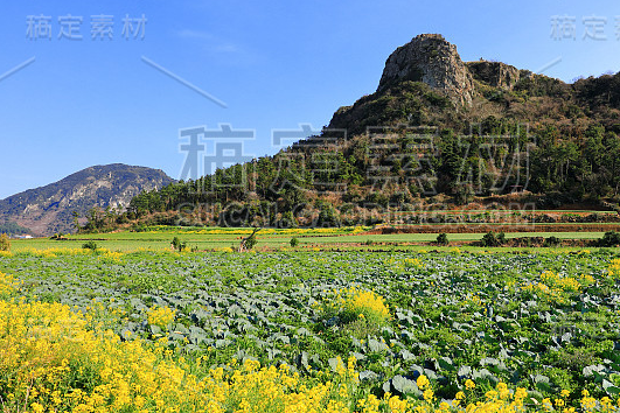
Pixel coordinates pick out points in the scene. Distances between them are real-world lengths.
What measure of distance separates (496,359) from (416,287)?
743 centimetres

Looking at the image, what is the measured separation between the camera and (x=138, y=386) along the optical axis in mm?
5522

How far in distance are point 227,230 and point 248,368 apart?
212 ft

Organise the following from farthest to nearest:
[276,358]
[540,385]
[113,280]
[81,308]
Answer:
[113,280] > [81,308] > [276,358] > [540,385]

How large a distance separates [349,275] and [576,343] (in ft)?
32.4

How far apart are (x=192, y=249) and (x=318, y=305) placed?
96.0 ft

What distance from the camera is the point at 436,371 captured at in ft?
23.3

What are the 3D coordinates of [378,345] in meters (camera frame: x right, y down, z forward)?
(1.47, 2.84, 8.03)

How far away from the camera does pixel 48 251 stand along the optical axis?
33.5 meters

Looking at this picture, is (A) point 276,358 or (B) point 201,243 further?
(B) point 201,243

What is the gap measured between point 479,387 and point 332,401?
2.94 metres

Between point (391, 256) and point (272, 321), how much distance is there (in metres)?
18.4

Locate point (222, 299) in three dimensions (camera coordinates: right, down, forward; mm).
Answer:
(-2545, 2783, 12371)

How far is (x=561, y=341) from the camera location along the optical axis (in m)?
8.00

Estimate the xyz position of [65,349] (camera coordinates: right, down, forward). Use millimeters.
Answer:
(-3716, 2192, 6670)

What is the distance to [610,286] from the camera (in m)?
13.1

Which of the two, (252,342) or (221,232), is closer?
(252,342)

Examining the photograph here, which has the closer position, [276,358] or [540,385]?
[540,385]

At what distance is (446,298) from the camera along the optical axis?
39.6 feet

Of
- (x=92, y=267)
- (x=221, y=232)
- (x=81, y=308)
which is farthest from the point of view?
(x=221, y=232)

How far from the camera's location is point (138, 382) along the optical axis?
19.2 feet

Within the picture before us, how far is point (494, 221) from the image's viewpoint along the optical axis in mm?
56825

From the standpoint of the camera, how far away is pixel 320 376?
21.9ft
